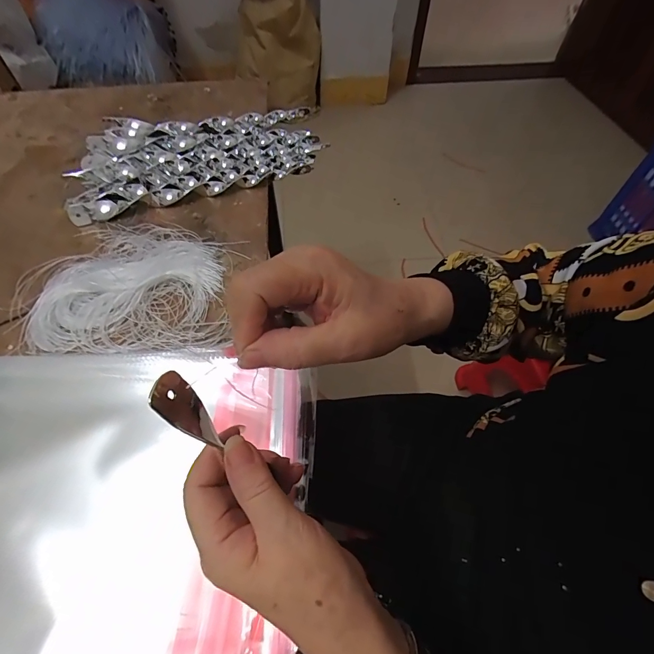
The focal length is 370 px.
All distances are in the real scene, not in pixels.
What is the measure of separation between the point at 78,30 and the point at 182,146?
1.292m

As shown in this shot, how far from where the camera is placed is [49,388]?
322 millimetres

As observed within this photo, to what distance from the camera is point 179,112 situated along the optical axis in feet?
1.850

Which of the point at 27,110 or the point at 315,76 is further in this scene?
the point at 315,76

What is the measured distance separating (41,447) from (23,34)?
1.593m

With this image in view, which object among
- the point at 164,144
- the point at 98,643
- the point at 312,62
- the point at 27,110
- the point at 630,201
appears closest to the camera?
the point at 98,643

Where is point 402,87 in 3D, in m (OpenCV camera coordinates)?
(0.446, -1.407, 2.165)

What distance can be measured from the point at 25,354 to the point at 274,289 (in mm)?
324

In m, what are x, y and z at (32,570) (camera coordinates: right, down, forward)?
(-0.205, 0.169, 0.257)

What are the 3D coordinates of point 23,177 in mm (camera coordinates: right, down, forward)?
(-408, -201, 495)

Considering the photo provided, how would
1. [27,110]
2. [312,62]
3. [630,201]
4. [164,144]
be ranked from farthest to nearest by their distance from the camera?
[312,62] > [630,201] > [27,110] > [164,144]

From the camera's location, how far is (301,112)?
513 mm

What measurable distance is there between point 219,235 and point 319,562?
1.159ft

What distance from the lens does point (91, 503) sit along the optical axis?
280 millimetres

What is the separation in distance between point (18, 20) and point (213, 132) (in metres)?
1.288

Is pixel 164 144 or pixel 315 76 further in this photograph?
pixel 315 76

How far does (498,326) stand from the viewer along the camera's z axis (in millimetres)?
302

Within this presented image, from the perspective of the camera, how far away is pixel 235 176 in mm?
471

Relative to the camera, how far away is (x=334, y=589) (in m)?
0.181

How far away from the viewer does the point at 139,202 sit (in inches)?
18.09

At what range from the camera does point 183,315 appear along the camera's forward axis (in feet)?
1.230

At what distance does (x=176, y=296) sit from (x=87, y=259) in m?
0.126

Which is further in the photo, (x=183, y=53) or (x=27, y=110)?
(x=183, y=53)
